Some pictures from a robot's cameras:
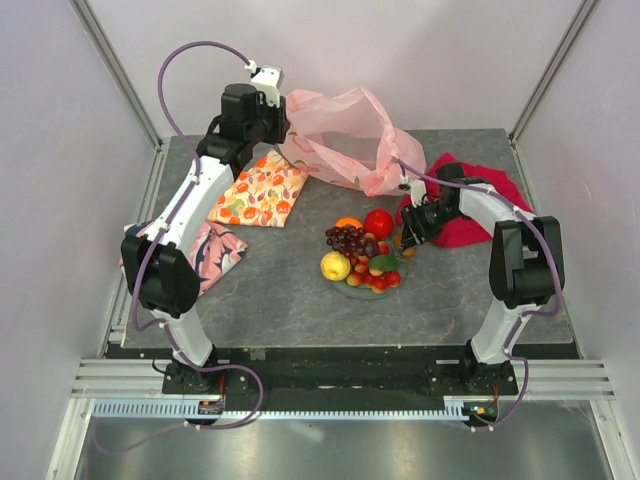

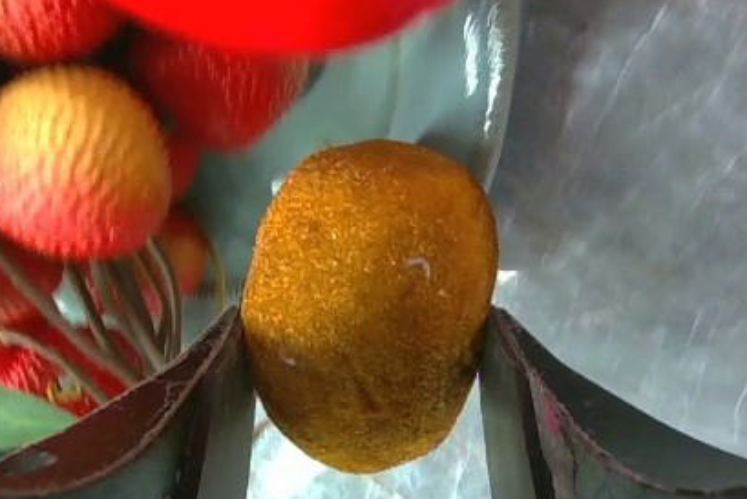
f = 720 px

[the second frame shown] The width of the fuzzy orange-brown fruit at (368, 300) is 45 mm.
